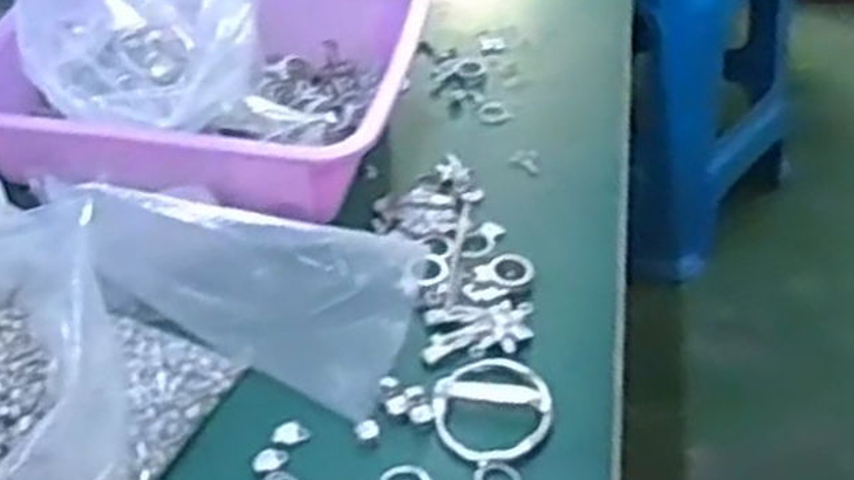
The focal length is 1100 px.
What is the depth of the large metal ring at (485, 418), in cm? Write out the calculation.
Edge pixels: (431, 410), (554, 410)
True span ≈ 6.5 cm
Span in the image = 554 - 431 = 123 px
Distance from the camera = focal length × true span / span in the image = 1100 × 6.5 / 123 = 58.1 cm
